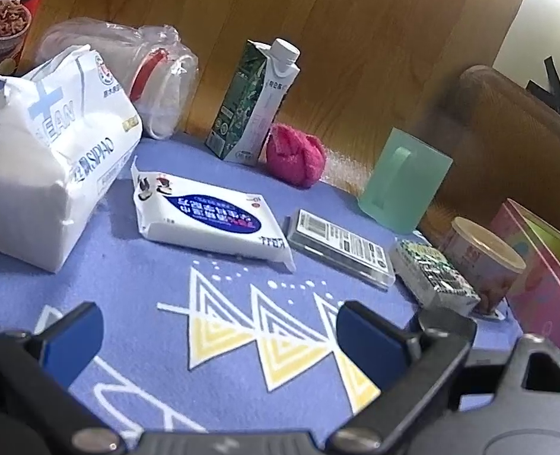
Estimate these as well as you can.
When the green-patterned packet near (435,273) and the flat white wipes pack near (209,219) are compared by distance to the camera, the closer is the flat white wipes pack.
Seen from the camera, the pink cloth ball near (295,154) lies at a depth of 435 mm.
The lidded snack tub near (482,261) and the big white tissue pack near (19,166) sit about 344 mm from each other.
